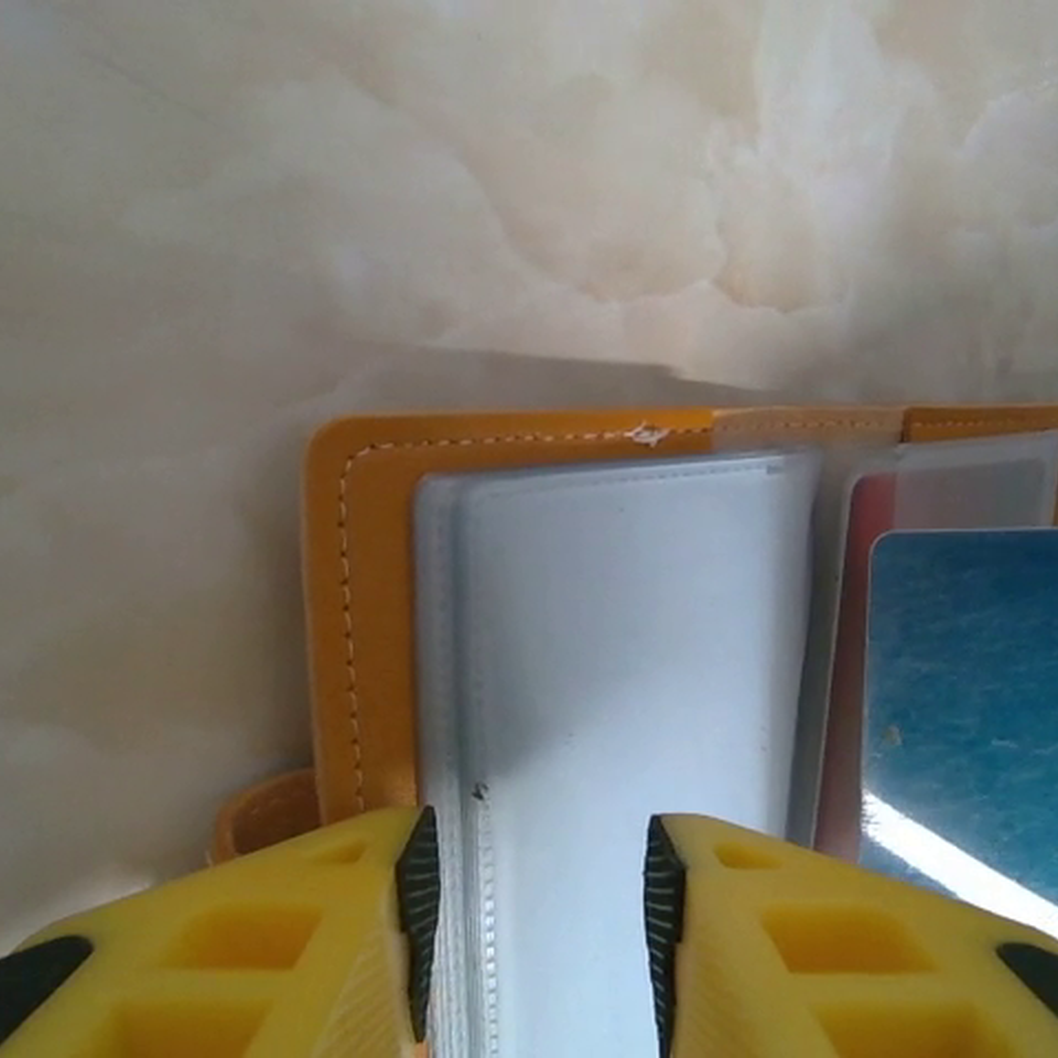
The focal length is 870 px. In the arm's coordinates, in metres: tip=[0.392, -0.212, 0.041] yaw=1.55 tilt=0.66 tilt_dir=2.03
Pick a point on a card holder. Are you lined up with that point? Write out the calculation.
Card holder: at (611, 611)
Spot straight below the gripper: (493, 814)
Error right in the picture: about 0.018 m
Error up in the picture: about 0.022 m
Picture right, in the arm's axes = (cos(yaw), sin(yaw)) = (cos(1.55), sin(1.55)) = (0.021, 1.000)
Picture up, in the arm's axes = (-sin(yaw), cos(yaw)) = (-1.000, 0.021)
Move = error right * picture right + error up * picture up = 0.018 * (0.021, 1.000) + 0.022 * (-1.000, 0.021) = (-0.022, 0.018) m
Goal = tip + move = (0.392, -0.212) + (-0.022, 0.018) = (0.370, -0.194) m
Length of the move = sqrt((-0.022)^2 + 0.018^2) = 0.028 m
Lined up (within 0.02 m)? 0.028 >= 0.02, so no
